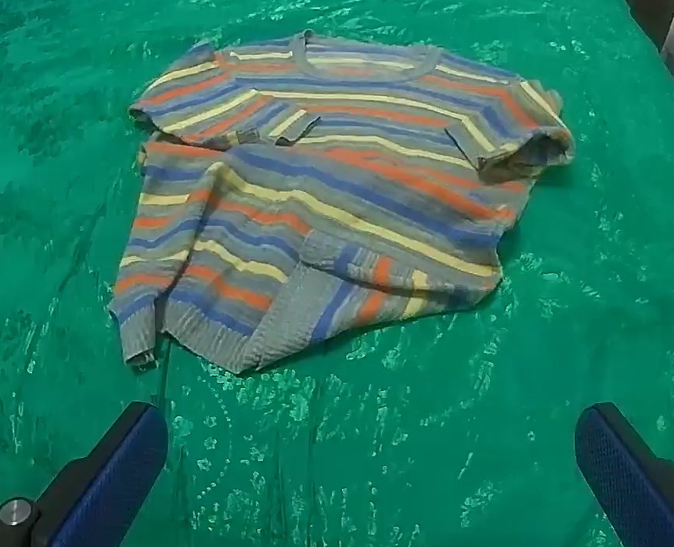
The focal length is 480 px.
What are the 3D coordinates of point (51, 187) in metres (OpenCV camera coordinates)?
(-0.295, -0.086, 0.431)

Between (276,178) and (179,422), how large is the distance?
0.731 feet

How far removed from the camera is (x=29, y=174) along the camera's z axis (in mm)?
446

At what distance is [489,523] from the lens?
256mm

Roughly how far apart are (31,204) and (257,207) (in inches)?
9.53

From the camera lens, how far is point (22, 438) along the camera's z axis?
0.288 metres

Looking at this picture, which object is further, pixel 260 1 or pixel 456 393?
pixel 260 1

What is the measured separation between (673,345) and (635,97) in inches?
14.87

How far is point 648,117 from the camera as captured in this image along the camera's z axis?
49.1cm

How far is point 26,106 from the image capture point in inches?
20.97

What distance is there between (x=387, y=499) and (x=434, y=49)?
0.521m

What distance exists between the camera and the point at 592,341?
324 mm

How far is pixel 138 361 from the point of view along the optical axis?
31.7cm

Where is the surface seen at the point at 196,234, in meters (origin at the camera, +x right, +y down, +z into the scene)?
(-0.115, -0.031, 0.385)

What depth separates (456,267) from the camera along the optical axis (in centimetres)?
36.5

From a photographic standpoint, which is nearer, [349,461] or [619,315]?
[349,461]
